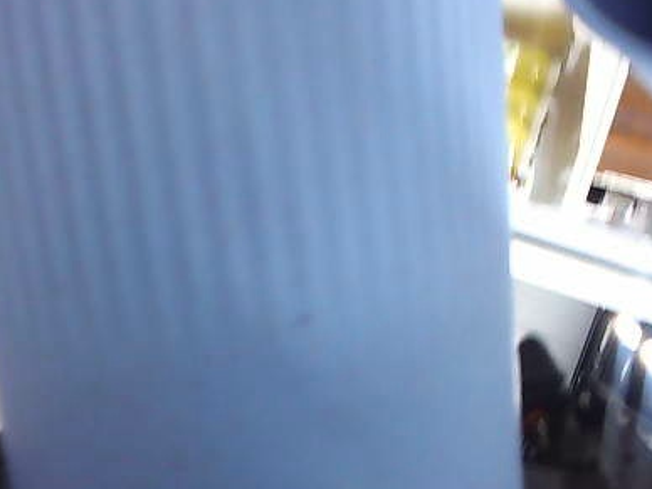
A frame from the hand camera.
the spot at (x=304, y=148) z distance from camera = 7 cm
straight-line distance the spot at (x=387, y=155) to the spot at (x=98, y=239) = 3 cm
estimated 3D distance, the spot at (x=36, y=336) to the spot at (x=345, y=2) = 4 cm
depth at the spot at (x=345, y=2) = 7 cm
depth at the spot at (x=387, y=155) = 7 cm
the spot at (x=141, y=330) ↔ the spot at (x=304, y=148) distance = 2 cm
the spot at (x=141, y=330) camera range = 7 cm
